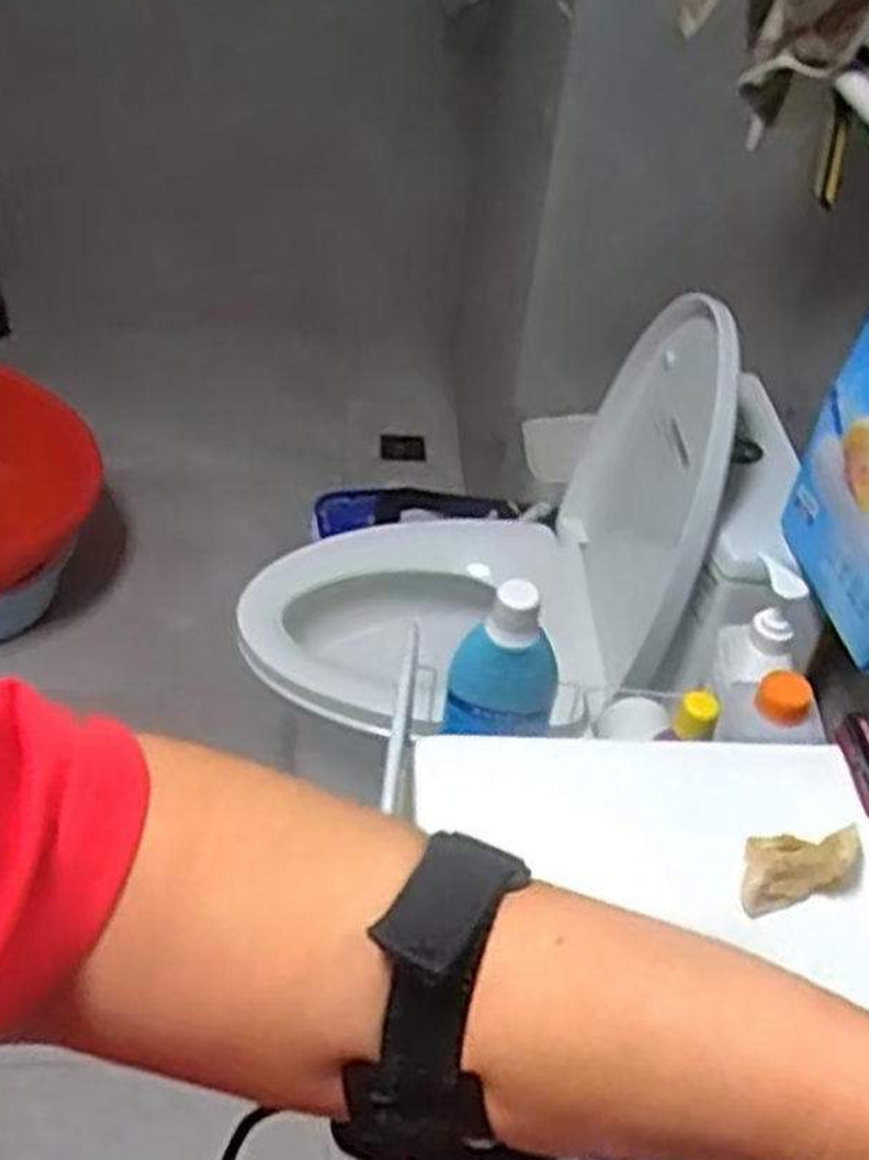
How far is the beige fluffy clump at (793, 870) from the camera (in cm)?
64.3
